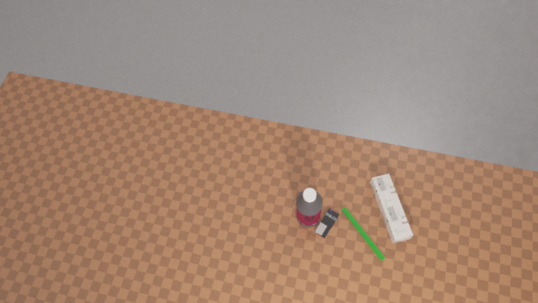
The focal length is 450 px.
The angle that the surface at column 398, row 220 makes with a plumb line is 90°.
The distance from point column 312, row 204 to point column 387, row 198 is 226 millimeters.
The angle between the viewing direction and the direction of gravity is 26°.
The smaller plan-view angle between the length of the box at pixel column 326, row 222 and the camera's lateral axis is 57°.
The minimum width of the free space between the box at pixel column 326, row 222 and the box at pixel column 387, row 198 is 106 millimeters.
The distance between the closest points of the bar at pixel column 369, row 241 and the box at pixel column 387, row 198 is 40 millimeters.
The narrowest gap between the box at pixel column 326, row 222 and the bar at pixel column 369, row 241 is 13 millimeters.
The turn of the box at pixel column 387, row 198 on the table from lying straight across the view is 76°.
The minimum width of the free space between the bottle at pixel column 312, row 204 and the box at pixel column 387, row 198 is 153 millimeters.
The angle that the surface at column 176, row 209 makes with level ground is 0°.
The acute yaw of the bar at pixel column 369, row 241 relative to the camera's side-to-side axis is 57°.
